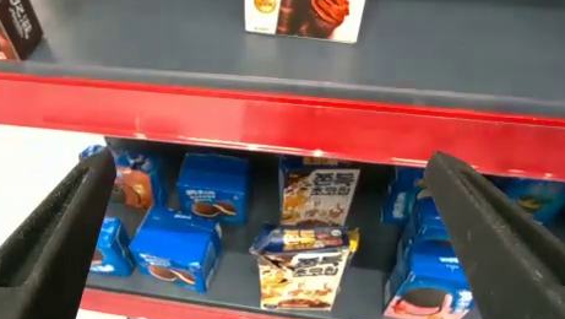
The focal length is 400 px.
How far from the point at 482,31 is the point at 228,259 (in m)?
0.429

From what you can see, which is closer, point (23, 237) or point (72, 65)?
point (23, 237)

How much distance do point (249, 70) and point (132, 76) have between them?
7.3cm

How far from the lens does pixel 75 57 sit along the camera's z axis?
25.6cm

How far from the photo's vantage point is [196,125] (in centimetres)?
25.0

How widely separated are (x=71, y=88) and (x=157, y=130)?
61 millimetres

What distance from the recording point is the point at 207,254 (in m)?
0.537

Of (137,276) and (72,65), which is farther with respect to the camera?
(137,276)

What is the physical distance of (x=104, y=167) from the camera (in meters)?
0.111

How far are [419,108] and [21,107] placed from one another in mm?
254

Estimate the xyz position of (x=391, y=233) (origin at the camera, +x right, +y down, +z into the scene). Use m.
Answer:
(0.163, 0.112, 0.622)

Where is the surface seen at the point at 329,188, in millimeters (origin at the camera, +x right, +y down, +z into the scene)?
(60, 38, 539)

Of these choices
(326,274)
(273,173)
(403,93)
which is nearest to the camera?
(403,93)

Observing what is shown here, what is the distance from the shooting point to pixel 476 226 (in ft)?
0.336

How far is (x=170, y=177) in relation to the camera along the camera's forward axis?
0.645m

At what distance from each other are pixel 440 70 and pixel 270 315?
0.407 metres

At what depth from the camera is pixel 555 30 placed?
0.302m

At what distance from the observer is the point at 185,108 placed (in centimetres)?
24.7

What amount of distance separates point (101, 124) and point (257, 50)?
0.114 m

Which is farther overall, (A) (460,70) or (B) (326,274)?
(B) (326,274)

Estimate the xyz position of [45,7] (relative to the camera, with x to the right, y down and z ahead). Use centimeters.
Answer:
(-18.3, -11.7, 30.0)

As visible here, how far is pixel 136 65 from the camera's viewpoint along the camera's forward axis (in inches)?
9.88

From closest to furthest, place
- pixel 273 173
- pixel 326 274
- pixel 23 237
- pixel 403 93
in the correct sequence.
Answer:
pixel 23 237 < pixel 403 93 < pixel 326 274 < pixel 273 173
